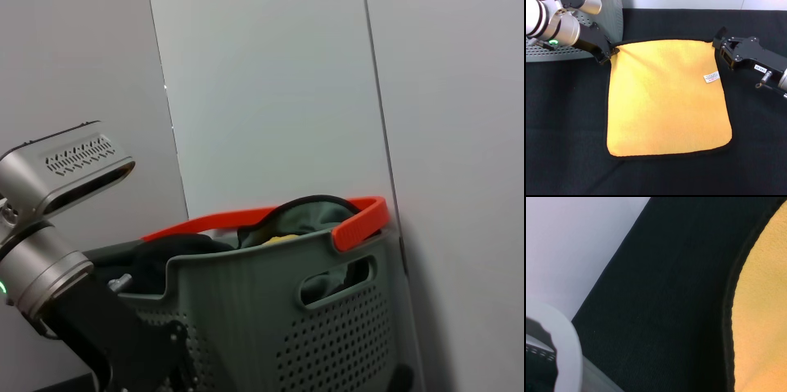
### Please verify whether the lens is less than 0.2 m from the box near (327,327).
no

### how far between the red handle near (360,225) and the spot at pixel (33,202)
0.290 m

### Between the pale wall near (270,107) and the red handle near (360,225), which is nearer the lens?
the red handle

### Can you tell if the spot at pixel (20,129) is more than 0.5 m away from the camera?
yes

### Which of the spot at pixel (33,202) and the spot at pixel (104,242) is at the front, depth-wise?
the spot at pixel (33,202)

